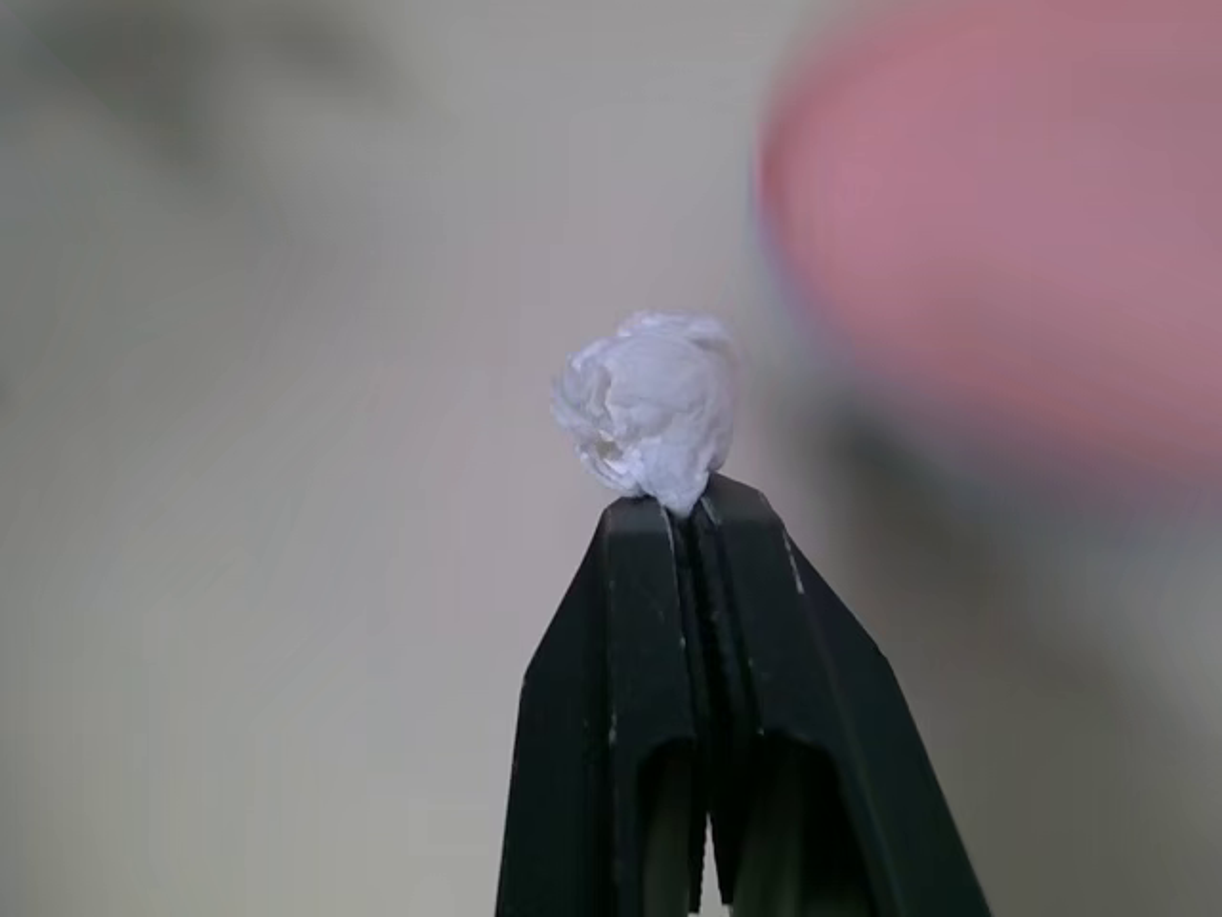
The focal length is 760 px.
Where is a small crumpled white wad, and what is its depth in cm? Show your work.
Pixel: (650, 404)
Endpoints: (553, 406), (732, 417)
Apparent span = √((732 − 553)² + (417 − 406)²) = 179 px
Actual span ≈ 2.3 cm
Depth = focal length × actual span / apparent span = 760 × 2.3 / 179 = 9.8 cm
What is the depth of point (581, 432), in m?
0.095
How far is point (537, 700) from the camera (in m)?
0.064
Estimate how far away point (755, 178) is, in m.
0.217
